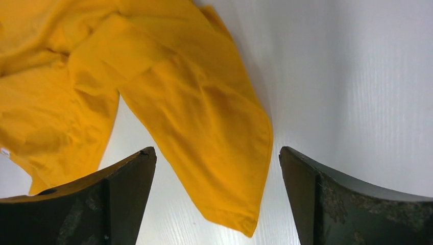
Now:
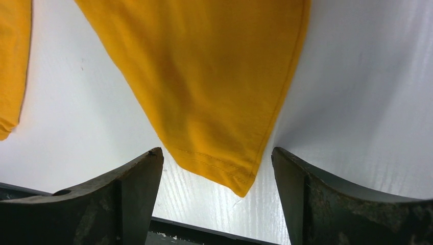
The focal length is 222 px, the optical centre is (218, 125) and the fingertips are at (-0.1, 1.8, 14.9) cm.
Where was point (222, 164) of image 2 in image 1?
[235, 215]
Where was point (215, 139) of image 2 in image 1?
[229, 200]
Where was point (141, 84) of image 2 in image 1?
[182, 170]
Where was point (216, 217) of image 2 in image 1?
out of view
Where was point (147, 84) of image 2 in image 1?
[187, 172]
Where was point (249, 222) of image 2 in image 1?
out of view
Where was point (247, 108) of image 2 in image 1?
[247, 180]
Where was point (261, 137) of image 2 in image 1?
[257, 197]
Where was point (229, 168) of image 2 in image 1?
[239, 218]
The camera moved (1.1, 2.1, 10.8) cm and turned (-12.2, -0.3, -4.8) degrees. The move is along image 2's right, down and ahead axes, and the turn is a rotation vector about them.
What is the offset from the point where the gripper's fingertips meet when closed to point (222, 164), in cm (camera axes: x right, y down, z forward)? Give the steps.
Match in image 1: (235, 215)
Lens distortion: small
With the camera's turn undone = (235, 215) rotated by (12.2, 0.3, 4.8) degrees = (230, 165)
Shift in x = 230 − 222 = 8 px, too small to triangulate
Depth ≈ 16.9 cm
Right of the camera = (x − centre x) × depth / focal length = (222 − 218) × 16.9 / 222 = 0.3 cm
Down from the camera = (y − centre y) × depth / focal length = (164 − 125) × 16.9 / 222 = 3.0 cm
From the fingertips = (right, down, depth) − fingertips = (0.3, 3.0, 16.9) − (-0.1, 1.8, 14.9) = (0.4, 1.2, 2.0) cm
Is that point where the fingertips would close? no
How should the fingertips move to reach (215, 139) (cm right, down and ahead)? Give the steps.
Match in image 1: (229, 200)
Lens distortion: small, but the parallax is too slight for a reliable depth
Depth ≈ 15.9 cm
Right of the camera = (x − centre x) × depth / focal length = (215 − 218) × 15.9 / 222 = -0.2 cm
Down from the camera = (y − centre y) × depth / focal length = (139 − 125) × 15.9 / 222 = 1.0 cm
From the fingertips = (right, down, depth) − fingertips = (-0.2, 1.0, 15.9) − (-0.1, 1.8, 14.9) = (-0.1, -0.8, 1.0) cm
Is that point where the fingertips would close? maybe
